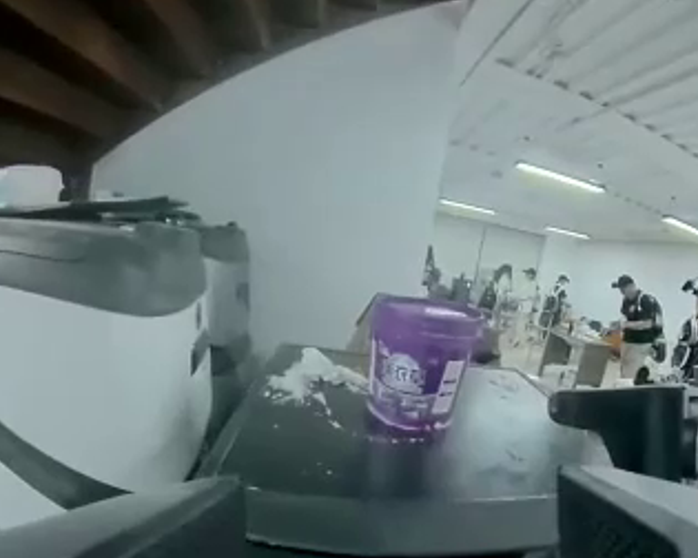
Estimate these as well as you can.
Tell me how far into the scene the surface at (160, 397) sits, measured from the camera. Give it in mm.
453 mm

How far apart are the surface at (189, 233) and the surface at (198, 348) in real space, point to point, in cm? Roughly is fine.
21 cm

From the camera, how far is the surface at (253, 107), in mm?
1464 mm

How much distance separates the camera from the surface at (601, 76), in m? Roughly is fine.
1.79 m

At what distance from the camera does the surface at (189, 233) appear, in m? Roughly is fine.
0.60 m

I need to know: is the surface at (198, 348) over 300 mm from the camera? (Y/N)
Y

